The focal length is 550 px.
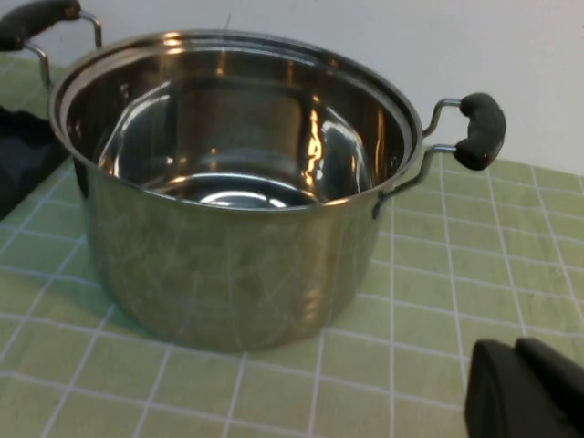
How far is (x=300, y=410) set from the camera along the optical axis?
33.6cm

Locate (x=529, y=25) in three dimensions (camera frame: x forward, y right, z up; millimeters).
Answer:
(503, 215, 186)

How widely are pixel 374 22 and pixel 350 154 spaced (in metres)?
0.169

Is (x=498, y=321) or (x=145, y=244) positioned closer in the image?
(x=145, y=244)

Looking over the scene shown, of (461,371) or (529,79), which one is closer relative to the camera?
(461,371)

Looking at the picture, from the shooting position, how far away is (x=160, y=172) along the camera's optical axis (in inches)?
17.87

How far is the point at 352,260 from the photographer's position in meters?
0.348

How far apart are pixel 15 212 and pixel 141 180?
0.099 m

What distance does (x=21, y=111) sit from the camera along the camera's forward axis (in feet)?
1.709

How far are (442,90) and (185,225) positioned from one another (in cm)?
37.0

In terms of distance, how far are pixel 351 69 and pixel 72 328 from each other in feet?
0.878

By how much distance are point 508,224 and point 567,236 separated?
5.3cm

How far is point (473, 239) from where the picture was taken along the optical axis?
1.587ft

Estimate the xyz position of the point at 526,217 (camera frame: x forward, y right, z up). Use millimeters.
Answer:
(519, 220, 12)

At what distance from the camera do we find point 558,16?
49.3 centimetres

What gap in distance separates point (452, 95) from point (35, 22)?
15.07 inches

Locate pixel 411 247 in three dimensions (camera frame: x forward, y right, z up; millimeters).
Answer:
(464, 101, -14)

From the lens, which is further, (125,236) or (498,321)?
(498,321)

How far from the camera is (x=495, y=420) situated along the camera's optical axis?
92 mm

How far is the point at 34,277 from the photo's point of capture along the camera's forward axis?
0.384 metres

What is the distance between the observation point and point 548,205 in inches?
21.19
